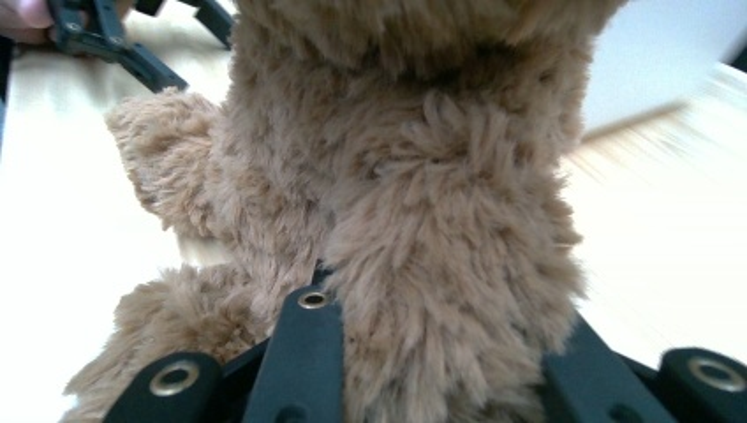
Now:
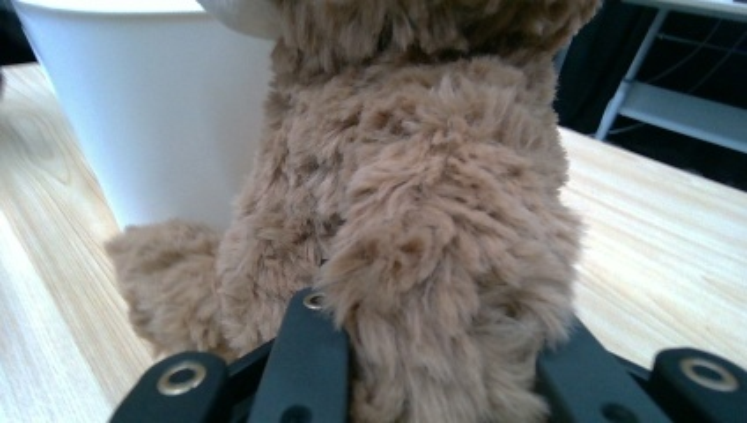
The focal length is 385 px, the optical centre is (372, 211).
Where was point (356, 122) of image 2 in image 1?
moved
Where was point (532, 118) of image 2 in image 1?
moved
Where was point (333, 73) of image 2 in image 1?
moved
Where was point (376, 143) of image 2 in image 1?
moved
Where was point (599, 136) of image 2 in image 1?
out of view
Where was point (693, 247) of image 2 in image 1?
out of view
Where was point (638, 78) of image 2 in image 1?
out of view
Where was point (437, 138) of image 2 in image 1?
moved
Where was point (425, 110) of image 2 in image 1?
moved
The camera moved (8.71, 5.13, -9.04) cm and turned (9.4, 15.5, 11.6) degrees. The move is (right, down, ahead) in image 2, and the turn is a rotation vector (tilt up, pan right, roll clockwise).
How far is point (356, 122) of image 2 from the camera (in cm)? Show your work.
In image 1: it moved, so can't triangulate
Estimated depth ≈ 8.5 cm
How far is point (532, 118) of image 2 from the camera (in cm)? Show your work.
In image 1: it moved, so can't triangulate
Estimated depth ≈ 7.8 cm
